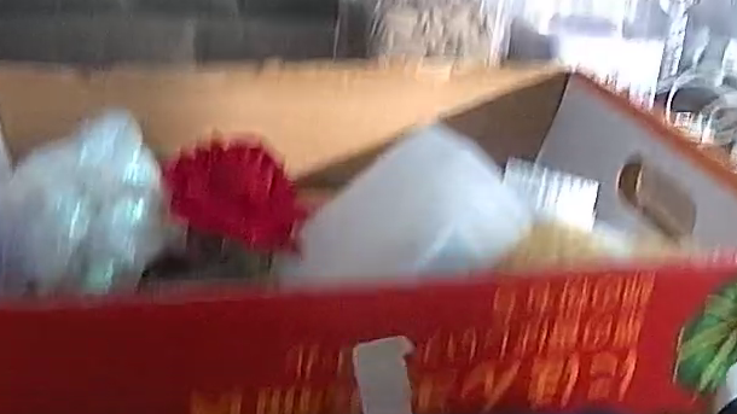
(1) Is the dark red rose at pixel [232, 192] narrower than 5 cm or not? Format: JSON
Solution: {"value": true}
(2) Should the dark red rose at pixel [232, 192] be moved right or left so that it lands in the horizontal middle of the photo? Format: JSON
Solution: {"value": "right"}
